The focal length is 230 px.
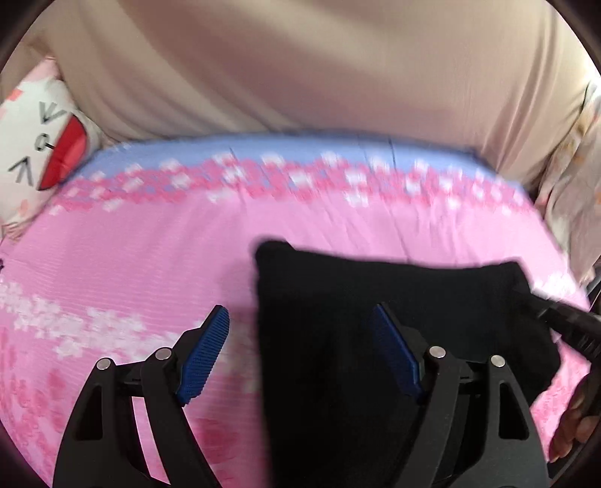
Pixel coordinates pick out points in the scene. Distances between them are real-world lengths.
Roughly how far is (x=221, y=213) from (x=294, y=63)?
24.2 cm

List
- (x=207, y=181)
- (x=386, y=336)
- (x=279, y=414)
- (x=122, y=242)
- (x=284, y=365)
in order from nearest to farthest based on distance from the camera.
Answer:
(x=386, y=336), (x=279, y=414), (x=284, y=365), (x=122, y=242), (x=207, y=181)

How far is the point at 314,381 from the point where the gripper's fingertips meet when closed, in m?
0.075

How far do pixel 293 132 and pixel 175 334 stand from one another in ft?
1.305

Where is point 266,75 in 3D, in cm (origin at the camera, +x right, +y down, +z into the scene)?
(-5.0, -25.8, 28.4)

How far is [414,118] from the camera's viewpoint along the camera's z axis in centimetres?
34.0

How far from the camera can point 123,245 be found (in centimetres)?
23.8

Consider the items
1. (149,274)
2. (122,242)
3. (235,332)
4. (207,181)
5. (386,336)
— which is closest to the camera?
(386,336)

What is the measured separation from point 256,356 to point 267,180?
0.825ft

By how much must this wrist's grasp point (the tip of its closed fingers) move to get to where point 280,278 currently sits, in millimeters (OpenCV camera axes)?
(-17, -4, 78)

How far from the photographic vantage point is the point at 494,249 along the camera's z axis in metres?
0.276

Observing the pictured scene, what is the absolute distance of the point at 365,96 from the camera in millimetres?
307

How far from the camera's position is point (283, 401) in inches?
5.79

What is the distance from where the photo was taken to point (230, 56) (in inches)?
9.86

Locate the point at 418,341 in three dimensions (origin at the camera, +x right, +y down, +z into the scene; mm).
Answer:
(48, 39, 79)

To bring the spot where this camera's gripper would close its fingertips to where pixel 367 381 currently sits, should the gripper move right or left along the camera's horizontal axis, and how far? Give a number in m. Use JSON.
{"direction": "right", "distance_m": 0.053}

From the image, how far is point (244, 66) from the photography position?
0.880ft

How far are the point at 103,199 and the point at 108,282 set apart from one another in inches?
7.98

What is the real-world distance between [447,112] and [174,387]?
19.67 inches

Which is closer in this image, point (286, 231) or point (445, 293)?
point (445, 293)

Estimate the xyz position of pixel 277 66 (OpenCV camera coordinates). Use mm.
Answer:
(-32, -262, 267)

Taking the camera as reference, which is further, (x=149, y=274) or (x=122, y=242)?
(x=122, y=242)

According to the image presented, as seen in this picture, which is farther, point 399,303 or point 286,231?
point 286,231

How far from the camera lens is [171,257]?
0.234 m

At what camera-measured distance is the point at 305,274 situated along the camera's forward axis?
0.689ft

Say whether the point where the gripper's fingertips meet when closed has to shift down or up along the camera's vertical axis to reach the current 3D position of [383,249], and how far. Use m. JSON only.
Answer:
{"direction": "up", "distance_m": 0.028}

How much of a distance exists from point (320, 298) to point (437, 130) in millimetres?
414
